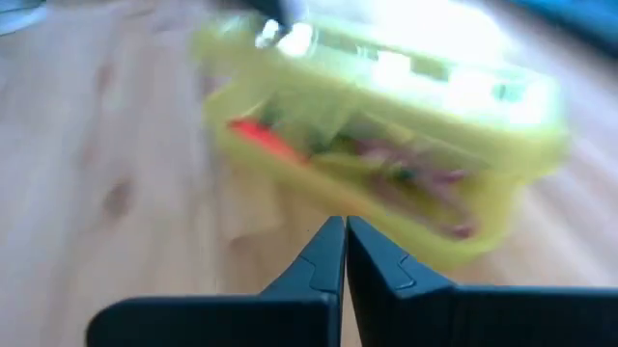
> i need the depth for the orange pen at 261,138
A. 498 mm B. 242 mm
B
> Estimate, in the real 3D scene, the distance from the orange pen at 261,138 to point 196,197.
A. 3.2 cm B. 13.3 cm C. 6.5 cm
C
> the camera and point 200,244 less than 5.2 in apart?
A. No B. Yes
A
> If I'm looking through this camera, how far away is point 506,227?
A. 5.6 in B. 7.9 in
B
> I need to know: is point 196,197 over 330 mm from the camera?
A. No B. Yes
A
